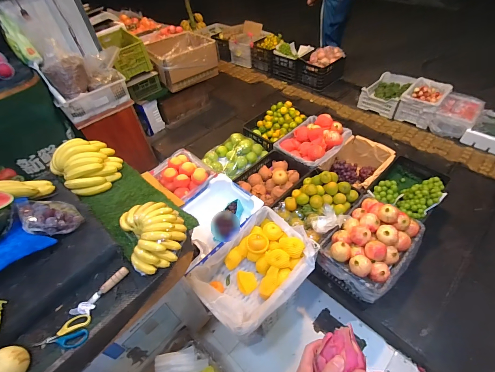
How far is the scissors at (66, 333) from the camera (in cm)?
71.5
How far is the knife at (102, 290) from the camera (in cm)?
77.0
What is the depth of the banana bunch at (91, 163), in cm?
108.6
